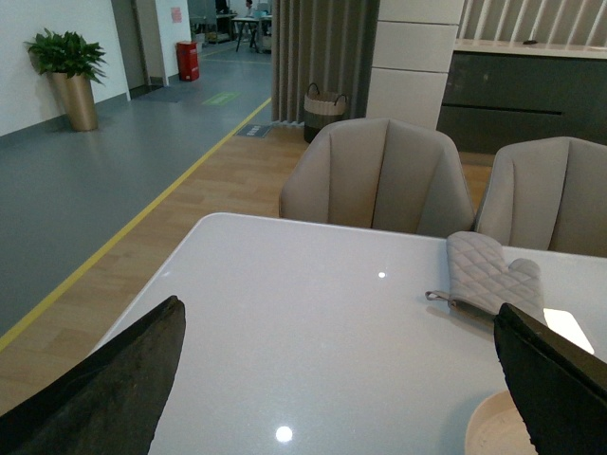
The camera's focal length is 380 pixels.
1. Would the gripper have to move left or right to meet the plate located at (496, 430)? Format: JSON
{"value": "right"}
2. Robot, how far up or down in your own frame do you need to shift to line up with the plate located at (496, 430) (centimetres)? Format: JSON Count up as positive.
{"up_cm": -33.5}
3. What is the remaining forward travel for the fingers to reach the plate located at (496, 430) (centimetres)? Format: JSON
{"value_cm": 17.6}
